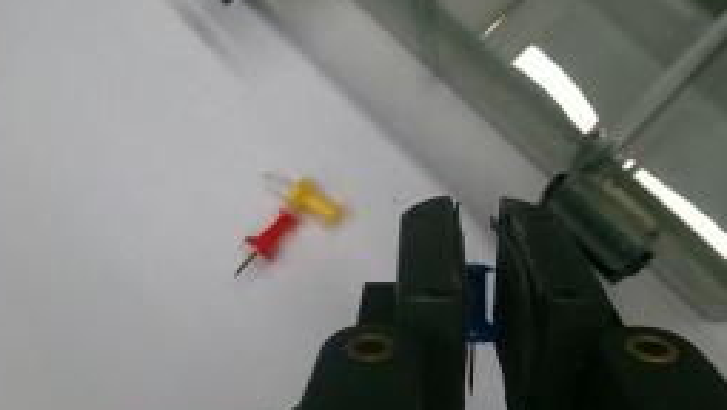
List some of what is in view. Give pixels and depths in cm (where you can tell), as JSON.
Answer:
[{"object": "yellow pushpin", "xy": [315, 200], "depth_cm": 16.1}, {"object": "box wall", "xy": [679, 249], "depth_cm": 11.2}, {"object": "blue pushpin", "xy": [477, 291]}, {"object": "red pushpin", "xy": [272, 237], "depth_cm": 16.1}]

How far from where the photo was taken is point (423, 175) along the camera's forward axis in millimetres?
164

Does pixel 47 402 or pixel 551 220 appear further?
pixel 47 402

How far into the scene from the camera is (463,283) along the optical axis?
0.075m

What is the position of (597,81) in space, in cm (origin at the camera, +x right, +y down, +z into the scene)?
(6.2, -3.3, 16.1)

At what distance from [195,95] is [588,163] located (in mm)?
112

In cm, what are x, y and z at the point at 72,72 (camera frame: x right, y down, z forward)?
(-8.2, -3.8, 18.8)

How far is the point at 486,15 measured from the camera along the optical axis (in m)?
0.163

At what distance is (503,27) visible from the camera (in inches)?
6.61

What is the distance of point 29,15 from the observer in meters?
0.194

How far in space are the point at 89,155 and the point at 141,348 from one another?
0.056 metres

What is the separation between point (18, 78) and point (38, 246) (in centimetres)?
5.1

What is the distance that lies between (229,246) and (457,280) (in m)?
0.104

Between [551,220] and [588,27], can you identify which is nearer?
[551,220]

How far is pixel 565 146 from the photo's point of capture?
0.400ft

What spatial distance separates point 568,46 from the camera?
164 millimetres

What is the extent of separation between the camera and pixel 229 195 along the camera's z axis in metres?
0.171

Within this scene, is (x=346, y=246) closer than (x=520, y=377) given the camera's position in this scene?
No
